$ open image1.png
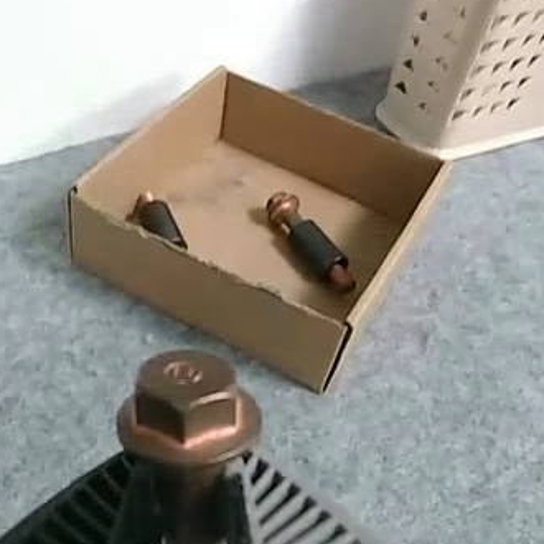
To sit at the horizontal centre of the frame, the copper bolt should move right.
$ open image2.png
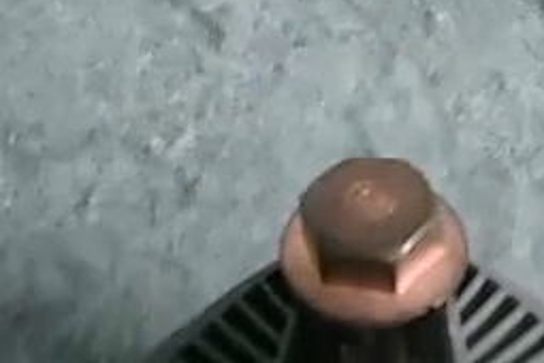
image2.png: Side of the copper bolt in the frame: right.
